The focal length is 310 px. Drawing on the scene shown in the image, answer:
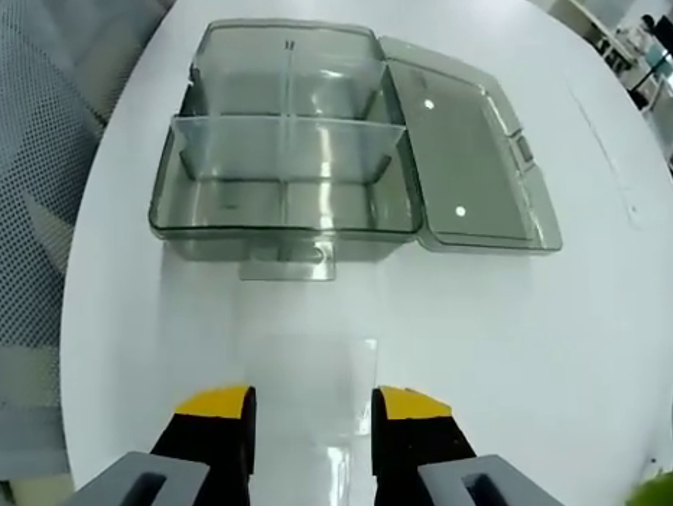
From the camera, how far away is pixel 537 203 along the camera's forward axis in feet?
0.578

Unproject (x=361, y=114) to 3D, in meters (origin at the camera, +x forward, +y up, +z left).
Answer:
(0.192, 0.093, -0.018)

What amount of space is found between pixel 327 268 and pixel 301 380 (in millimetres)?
60

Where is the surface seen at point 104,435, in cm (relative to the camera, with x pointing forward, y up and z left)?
(10.6, -10.0, 12.2)

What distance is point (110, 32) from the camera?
6.53 inches

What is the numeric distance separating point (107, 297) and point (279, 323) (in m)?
0.098

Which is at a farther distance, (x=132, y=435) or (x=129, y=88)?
(x=129, y=88)

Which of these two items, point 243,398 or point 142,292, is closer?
point 243,398

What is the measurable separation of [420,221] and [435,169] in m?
0.053

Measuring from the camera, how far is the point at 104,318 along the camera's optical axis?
5.03 inches

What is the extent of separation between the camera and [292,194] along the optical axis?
0.170 m

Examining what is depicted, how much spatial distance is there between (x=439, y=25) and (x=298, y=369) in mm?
400

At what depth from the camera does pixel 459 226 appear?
0.508 ft

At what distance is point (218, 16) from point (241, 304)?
0.286 metres

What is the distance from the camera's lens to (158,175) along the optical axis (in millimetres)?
110

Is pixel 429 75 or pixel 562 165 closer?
pixel 429 75

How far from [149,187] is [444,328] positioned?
193mm

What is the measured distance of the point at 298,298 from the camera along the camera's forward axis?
0.154 m

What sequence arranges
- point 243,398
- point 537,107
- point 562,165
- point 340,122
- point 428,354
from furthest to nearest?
point 537,107, point 562,165, point 428,354, point 340,122, point 243,398

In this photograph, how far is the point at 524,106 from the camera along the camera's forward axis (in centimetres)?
26.2

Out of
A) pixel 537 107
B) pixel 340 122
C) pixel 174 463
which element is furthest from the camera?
pixel 537 107

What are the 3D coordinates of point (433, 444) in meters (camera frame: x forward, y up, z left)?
(0.067, -0.051, -0.027)

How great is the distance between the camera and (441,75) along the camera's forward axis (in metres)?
0.200
